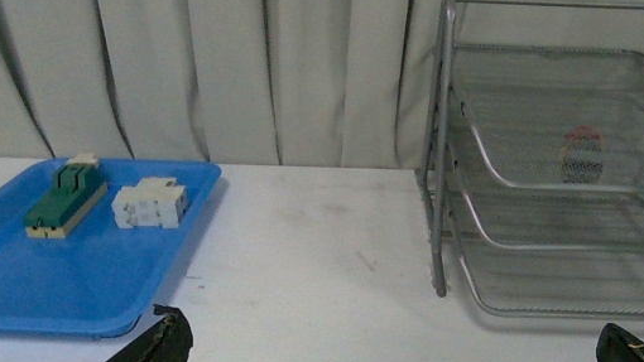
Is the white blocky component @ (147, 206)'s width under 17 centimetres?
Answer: yes
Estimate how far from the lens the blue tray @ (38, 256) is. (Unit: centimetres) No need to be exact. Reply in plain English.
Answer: The blue tray @ (38, 256) has a depth from the camera of 55 centimetres.
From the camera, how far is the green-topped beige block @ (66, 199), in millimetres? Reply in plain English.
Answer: The green-topped beige block @ (66, 199) is at a depth of 597 millimetres.
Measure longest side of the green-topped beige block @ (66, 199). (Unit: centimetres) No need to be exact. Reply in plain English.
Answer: The physical length of the green-topped beige block @ (66, 199) comes to roughly 12 centimetres.
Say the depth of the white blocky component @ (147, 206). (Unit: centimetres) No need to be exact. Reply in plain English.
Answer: The white blocky component @ (147, 206) has a depth from the camera of 59 centimetres.
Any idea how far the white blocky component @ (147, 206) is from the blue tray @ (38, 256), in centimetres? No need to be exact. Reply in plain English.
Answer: In the real scene, the white blocky component @ (147, 206) and the blue tray @ (38, 256) are separated by 13 centimetres, point to point.
